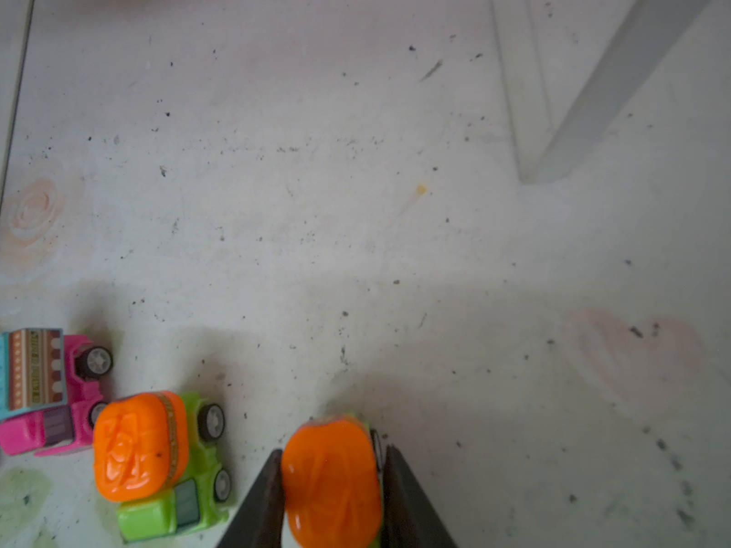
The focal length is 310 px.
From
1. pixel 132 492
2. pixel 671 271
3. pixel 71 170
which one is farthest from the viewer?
pixel 71 170

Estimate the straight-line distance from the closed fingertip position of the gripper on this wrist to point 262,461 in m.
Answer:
0.039

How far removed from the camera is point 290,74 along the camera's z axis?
0.484 feet

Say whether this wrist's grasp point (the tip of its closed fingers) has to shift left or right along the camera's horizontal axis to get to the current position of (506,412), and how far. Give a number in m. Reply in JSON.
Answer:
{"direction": "right", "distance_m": 0.057}

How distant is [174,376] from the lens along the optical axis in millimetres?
125

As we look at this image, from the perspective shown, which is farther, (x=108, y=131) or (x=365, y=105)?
(x=108, y=131)

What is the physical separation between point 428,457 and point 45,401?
14.3cm

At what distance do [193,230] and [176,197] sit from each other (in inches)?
0.82

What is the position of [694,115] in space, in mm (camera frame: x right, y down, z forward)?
(109, -49, 118)

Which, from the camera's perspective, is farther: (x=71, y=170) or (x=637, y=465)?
(x=71, y=170)

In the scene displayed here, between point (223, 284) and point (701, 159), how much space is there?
0.582ft

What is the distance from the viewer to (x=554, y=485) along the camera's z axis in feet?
0.329

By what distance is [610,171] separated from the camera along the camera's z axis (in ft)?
0.387

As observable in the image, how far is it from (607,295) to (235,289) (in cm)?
13.7

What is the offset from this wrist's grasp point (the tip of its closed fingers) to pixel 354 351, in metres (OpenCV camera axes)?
(0.006, -0.027, 0.026)

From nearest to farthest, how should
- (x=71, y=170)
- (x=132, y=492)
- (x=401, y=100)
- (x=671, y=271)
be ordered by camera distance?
(x=132, y=492) → (x=671, y=271) → (x=401, y=100) → (x=71, y=170)

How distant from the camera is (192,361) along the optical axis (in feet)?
0.411

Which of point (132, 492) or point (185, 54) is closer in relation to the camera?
point (132, 492)

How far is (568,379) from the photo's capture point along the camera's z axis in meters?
0.106

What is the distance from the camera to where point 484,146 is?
12.6 centimetres

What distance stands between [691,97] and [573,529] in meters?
0.138

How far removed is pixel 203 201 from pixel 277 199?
0.038 m

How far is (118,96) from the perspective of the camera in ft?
0.535

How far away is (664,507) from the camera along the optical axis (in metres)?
0.096

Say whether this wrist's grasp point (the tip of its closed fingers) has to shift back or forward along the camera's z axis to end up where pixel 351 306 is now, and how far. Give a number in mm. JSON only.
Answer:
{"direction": "forward", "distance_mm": 30}

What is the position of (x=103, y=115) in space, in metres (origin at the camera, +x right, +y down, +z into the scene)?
(-0.147, -0.083, 0.162)

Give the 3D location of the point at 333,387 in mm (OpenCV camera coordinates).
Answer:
(-13, 41, 115)
